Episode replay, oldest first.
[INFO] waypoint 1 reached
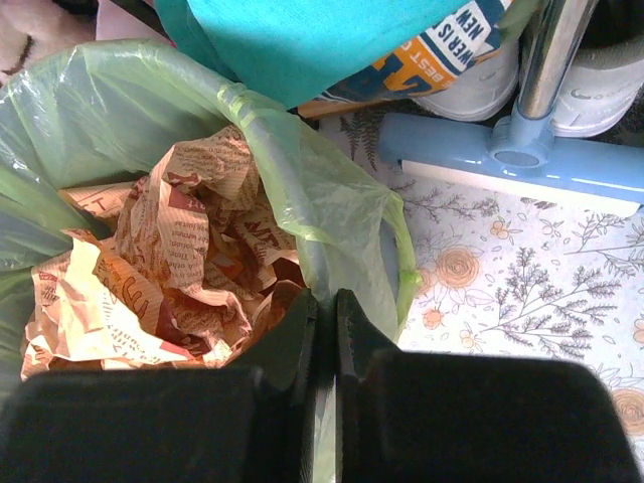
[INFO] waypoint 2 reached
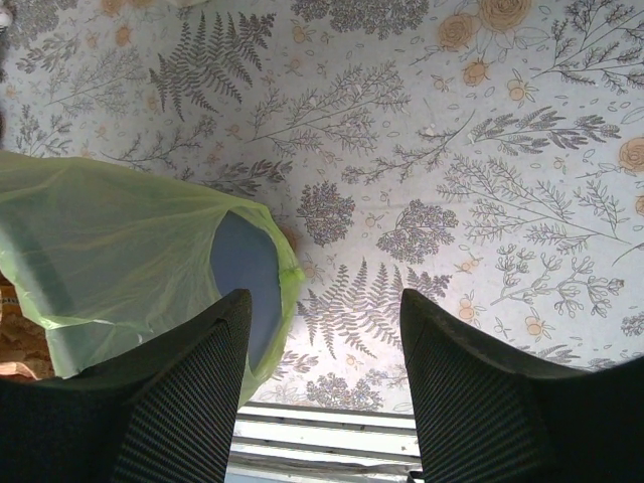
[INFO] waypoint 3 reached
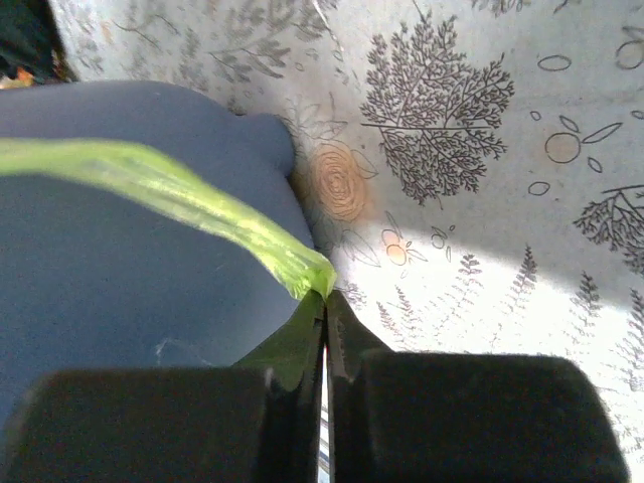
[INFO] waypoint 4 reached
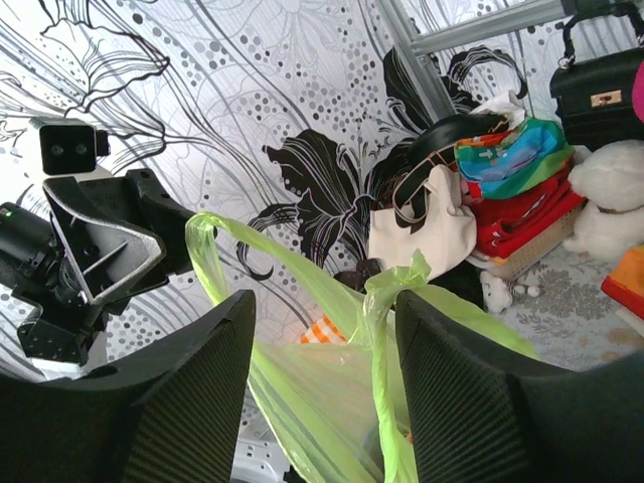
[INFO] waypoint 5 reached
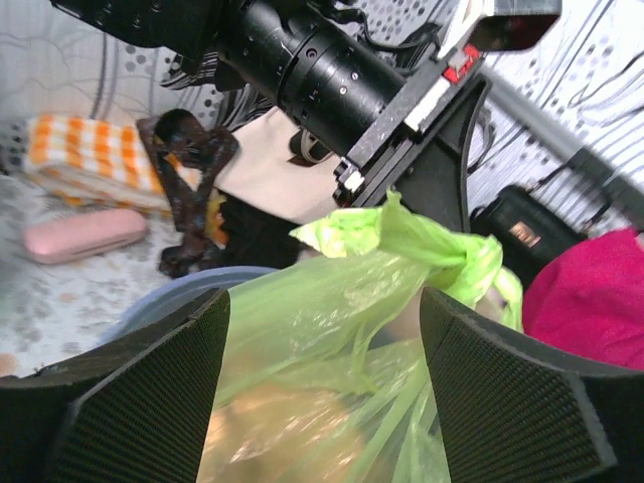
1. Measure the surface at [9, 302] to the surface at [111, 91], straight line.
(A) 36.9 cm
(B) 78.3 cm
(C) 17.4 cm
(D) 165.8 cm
A
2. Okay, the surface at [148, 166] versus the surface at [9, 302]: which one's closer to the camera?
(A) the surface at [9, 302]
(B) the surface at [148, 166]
A
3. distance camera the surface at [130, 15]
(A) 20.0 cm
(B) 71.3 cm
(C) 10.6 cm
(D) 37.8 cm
A
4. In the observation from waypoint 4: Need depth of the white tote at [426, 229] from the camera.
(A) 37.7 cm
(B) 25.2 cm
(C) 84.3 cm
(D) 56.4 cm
C
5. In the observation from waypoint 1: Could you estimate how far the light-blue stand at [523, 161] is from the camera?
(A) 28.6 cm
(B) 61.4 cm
A
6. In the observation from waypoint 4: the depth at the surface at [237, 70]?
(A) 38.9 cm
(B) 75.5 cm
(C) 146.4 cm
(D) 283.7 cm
B
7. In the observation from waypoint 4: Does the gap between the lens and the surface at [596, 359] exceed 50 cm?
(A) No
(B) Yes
B
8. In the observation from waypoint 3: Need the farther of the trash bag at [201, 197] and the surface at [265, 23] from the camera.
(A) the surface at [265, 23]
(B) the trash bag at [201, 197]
A
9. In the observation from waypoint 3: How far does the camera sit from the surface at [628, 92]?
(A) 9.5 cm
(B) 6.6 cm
A
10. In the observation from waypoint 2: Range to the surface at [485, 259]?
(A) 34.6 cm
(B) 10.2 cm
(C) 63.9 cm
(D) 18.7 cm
A
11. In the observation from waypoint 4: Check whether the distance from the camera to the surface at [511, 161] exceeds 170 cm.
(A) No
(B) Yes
A
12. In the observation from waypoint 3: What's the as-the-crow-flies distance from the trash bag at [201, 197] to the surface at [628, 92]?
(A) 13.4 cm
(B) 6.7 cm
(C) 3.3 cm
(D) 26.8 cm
A
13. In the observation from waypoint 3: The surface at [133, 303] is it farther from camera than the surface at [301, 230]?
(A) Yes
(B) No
B
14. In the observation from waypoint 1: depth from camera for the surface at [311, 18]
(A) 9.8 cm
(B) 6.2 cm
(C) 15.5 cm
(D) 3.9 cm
C
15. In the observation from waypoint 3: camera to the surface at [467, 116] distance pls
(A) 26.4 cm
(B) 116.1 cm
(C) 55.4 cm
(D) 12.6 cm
D
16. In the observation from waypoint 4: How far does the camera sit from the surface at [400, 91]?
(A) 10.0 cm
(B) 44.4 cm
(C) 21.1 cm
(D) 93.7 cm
D
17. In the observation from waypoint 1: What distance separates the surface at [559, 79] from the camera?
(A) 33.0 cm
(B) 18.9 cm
B
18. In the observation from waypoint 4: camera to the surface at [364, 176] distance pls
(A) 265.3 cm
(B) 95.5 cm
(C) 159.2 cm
B
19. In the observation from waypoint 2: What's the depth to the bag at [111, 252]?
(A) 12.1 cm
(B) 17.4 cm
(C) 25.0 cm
B
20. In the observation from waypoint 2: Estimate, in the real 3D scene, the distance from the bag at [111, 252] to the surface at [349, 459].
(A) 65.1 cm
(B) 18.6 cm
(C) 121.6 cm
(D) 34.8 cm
D
